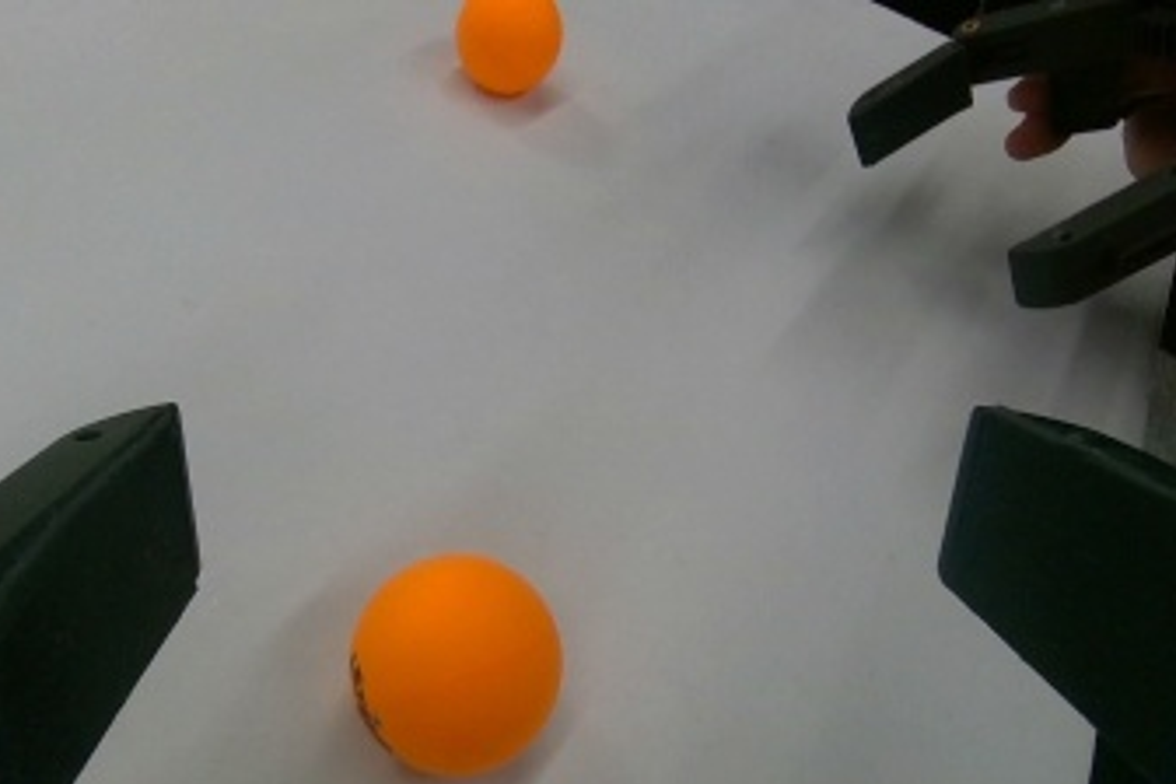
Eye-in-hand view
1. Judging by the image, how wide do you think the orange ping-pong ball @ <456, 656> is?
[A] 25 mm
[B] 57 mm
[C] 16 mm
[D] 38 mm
D
